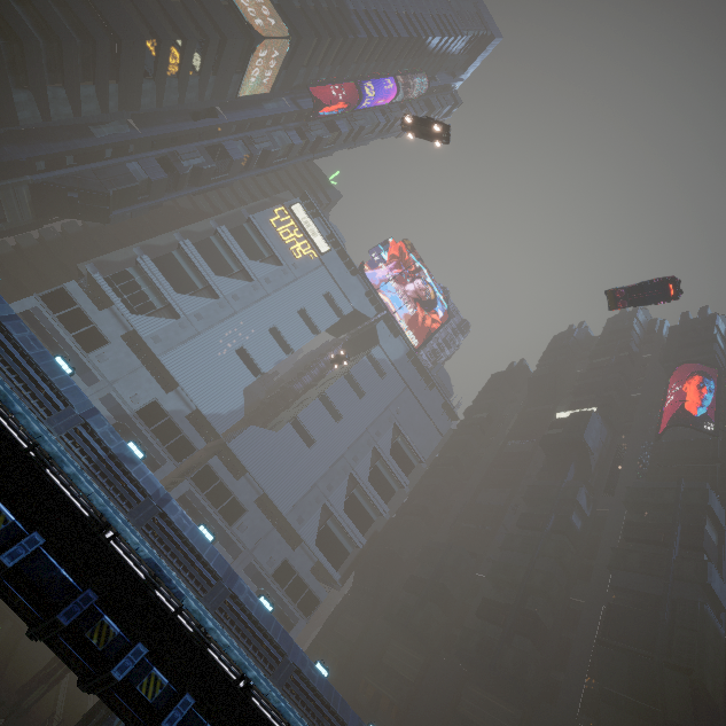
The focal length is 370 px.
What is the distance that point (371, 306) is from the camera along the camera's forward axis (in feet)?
217

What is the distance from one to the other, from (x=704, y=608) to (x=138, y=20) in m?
71.9

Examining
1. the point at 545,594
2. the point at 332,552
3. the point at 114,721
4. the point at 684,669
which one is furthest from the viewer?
the point at 332,552

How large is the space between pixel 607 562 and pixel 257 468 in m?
41.2

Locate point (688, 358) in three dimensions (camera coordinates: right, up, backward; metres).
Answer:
(47.09, 0.62, -53.40)

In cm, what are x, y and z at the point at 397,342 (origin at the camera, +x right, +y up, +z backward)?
(624, 374, -6742)

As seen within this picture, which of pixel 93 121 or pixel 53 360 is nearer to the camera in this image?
pixel 53 360

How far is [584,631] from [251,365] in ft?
155

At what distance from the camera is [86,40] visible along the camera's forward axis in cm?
3292

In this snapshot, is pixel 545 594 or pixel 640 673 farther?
pixel 545 594

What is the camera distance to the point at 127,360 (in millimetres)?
42562

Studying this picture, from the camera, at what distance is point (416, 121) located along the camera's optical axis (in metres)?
29.7

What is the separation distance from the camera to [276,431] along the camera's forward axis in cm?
5091

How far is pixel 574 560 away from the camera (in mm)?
39645

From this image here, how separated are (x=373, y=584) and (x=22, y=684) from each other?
38.3 meters

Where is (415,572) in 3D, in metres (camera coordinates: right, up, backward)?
(7.73, -31.03, -54.16)

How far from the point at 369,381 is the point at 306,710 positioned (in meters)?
44.2

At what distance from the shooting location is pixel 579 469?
49.4 metres

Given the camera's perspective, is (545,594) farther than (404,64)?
No

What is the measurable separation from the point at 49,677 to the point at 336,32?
77.1m

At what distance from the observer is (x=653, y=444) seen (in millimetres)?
47630

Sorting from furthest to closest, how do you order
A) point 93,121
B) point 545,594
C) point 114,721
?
point 93,121, point 545,594, point 114,721

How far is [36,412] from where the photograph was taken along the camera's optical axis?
17420 mm
